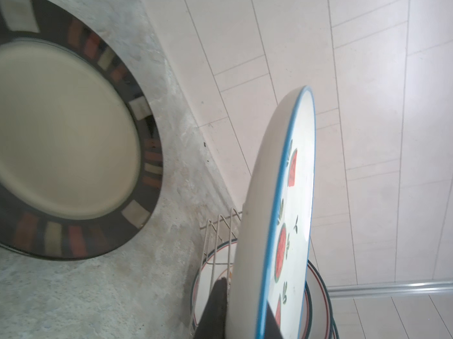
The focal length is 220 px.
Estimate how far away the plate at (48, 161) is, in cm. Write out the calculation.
Real size ≈ 21.0 cm
Edges: (48, 1), (48, 258)
Size in pixels = 258 − 1 = 257 px
Depth = focal length × real size ÷ size in pixels = 220 × 21.0 ÷ 257 = 18.0 cm
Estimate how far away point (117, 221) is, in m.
0.224
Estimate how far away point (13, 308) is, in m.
0.152
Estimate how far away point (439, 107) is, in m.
0.471
